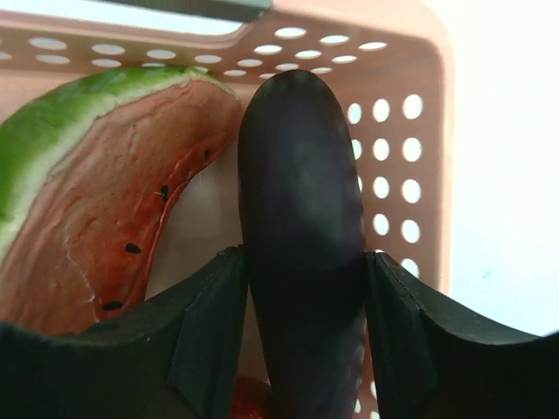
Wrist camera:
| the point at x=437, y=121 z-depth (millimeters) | 120 |
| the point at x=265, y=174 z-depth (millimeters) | 123 |
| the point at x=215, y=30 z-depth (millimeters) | 105 |
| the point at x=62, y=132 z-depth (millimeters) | 91 |
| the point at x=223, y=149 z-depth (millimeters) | 163 |
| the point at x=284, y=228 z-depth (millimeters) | 122 |
